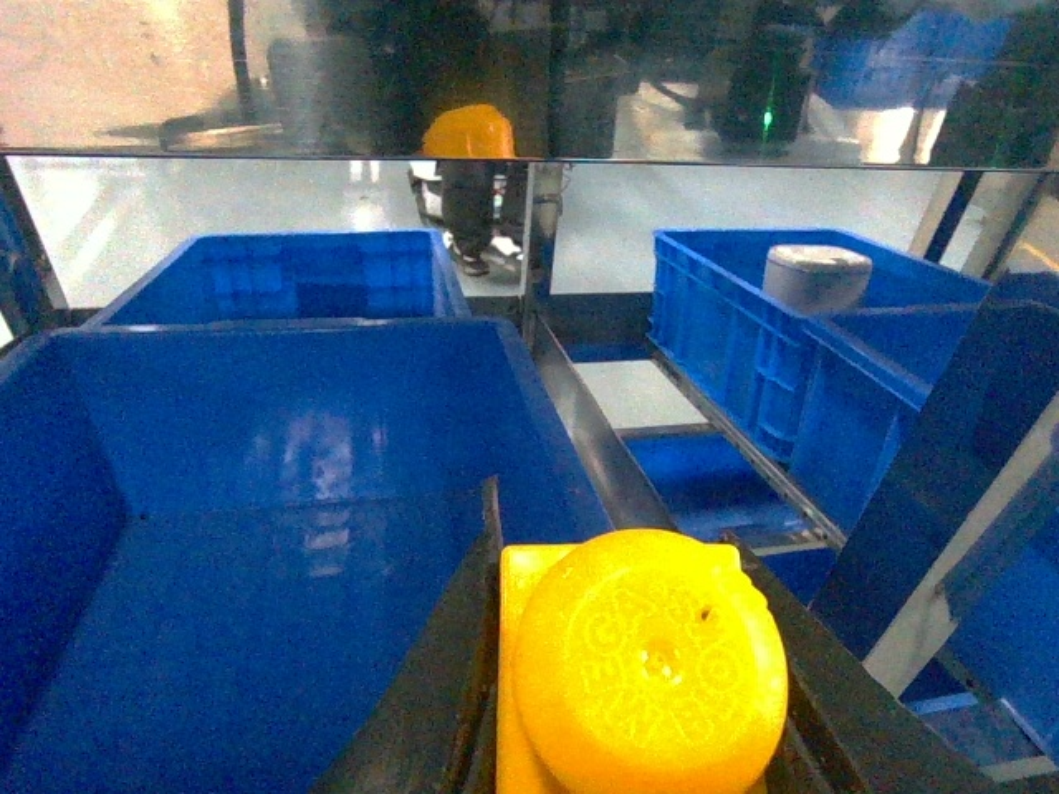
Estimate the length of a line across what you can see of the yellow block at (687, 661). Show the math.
Physical span ≈ 2.8 cm
Edges: (512, 661), (785, 661)
Apparent span = 785 - 512 = 273 px
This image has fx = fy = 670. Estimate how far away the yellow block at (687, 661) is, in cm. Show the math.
Depth = focal length * physical span / apparent span = 670 * 2.8 / 273 = 6.9 cm
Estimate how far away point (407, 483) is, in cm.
60.3
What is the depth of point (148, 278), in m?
0.71
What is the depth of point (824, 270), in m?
0.92
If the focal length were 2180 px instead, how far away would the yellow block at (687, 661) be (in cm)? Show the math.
Depth = focal length * physical span / apparent span = 2180 * 2.8 / 273 = 22.4 cm
